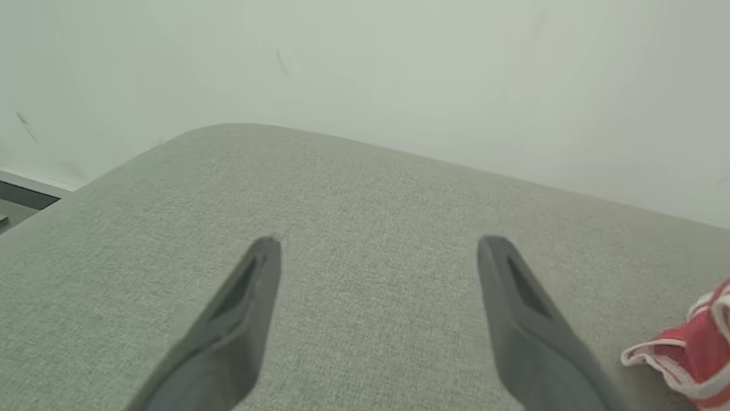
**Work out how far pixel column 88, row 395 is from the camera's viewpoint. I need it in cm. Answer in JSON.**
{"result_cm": 21.7}

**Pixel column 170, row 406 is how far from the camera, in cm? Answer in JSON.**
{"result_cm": 6.7}

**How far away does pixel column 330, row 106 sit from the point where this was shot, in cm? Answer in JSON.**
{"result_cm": 68.3}

